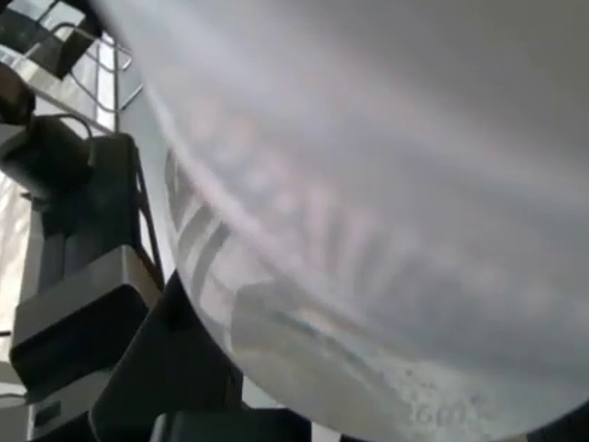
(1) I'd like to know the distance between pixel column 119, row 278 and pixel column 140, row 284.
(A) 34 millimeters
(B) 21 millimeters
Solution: B
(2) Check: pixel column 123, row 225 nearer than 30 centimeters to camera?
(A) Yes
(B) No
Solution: B
